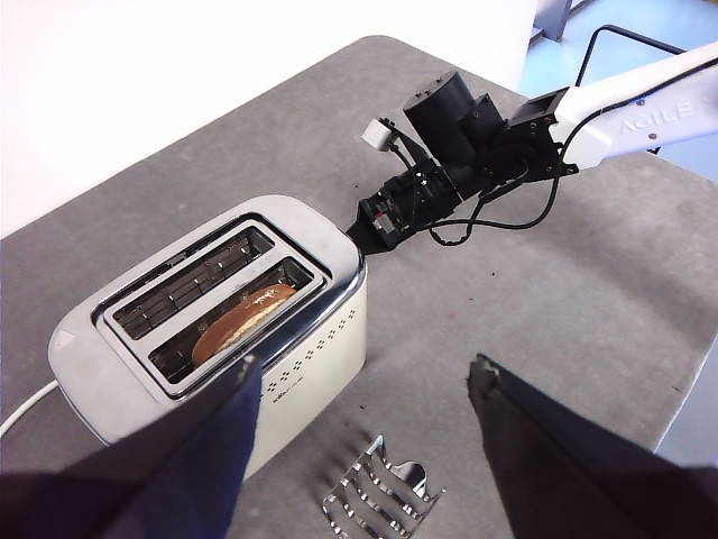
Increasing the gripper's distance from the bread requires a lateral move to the right.
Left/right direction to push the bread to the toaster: left.
